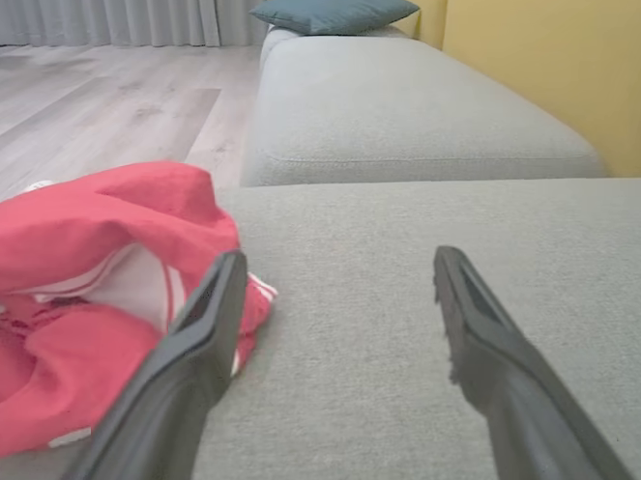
> The surface at (60, 40) is how far from the camera? No need to be exact. Write numbers in words.
One hundred thirty-seven inches
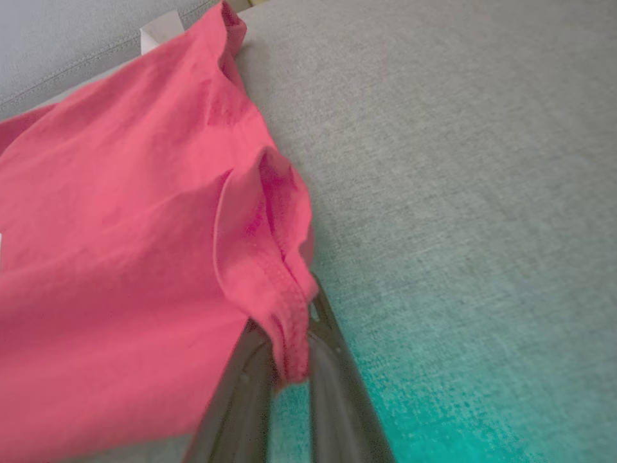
> The surface at (318, 81) is how far from the camera? No need to be exact. Write numbers in words.
Seven inches
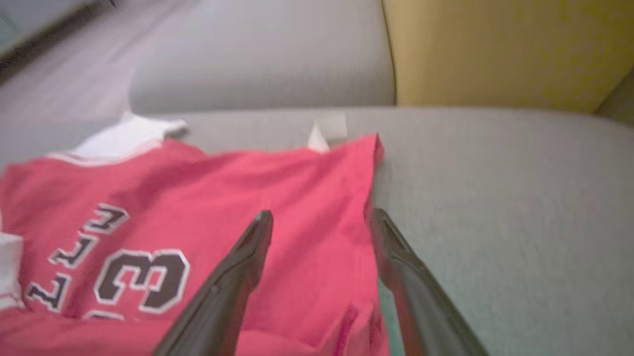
> The surface at (124, 326) is how far from the camera? No need to be exact. Write numbers in words.
Six inches
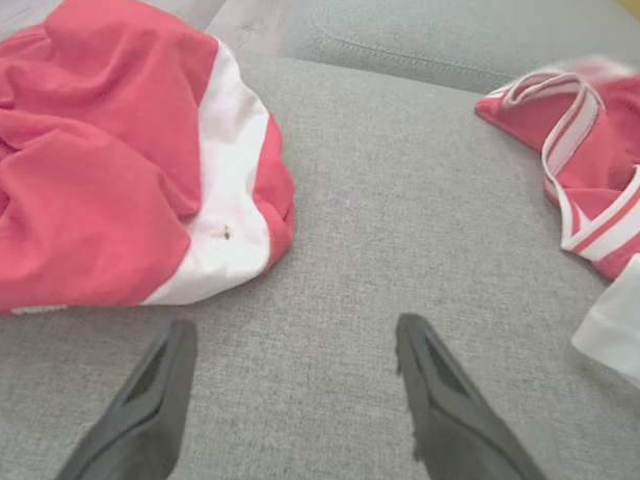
> The surface at (4, 303) is how far from the camera? No need to be exact. Write numbers in words.
Six inches
